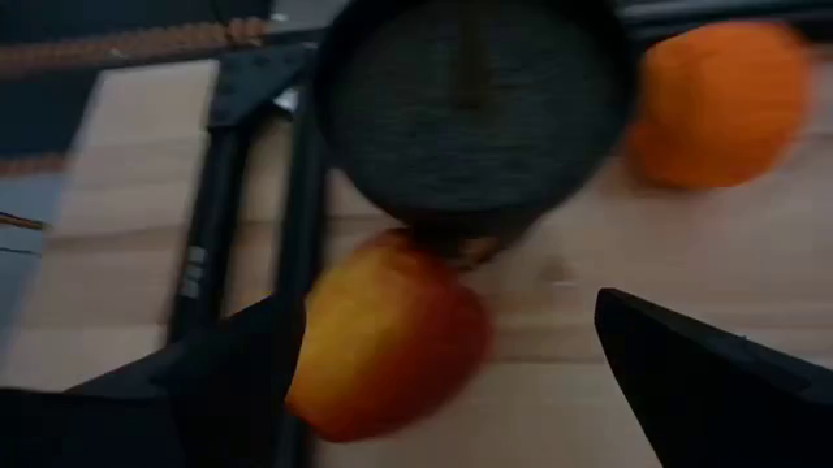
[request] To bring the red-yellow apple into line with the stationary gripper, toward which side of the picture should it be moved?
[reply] right
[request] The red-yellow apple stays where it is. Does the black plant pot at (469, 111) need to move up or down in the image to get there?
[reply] down
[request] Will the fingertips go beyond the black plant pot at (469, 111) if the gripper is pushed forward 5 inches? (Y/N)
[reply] Y
